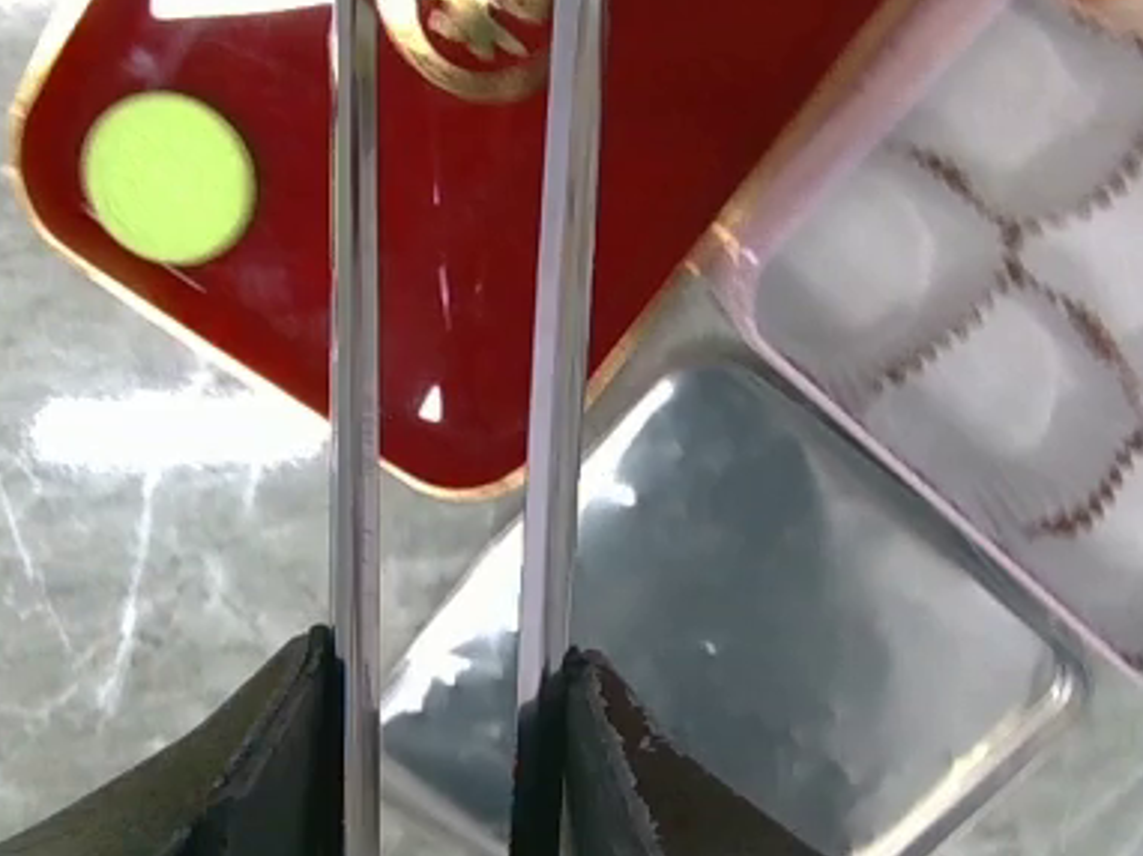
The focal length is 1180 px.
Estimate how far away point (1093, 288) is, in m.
0.312
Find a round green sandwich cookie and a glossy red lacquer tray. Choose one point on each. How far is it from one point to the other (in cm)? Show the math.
Round green sandwich cookie: at (163, 163), depth ~ 31.1 cm
Glossy red lacquer tray: at (734, 13), depth ~ 30.6 cm
Gap across the image ~ 15.6 cm
Depth gap = 31.1 - 30.6 = 0.5 cm
Straight-line distance = sqrt(gap across the image**2 + depth gap**2) = sqrt(15.6**2 + 0.5**2) = 15.6 cm
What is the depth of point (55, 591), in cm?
37.1
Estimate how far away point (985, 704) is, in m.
0.391
